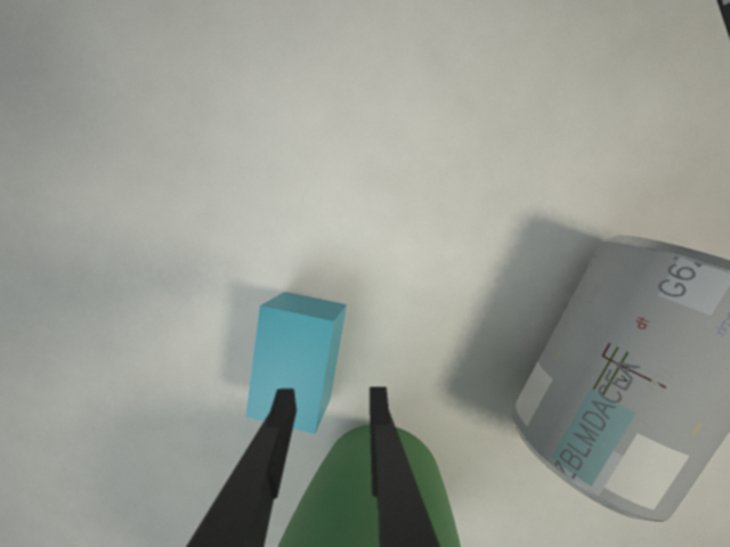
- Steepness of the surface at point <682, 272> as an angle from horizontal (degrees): 40
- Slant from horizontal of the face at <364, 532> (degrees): 88
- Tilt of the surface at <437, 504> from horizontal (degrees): 85
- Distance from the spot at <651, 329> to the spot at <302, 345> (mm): 156
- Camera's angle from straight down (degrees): 12
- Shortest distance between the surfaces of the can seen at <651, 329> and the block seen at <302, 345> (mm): 101
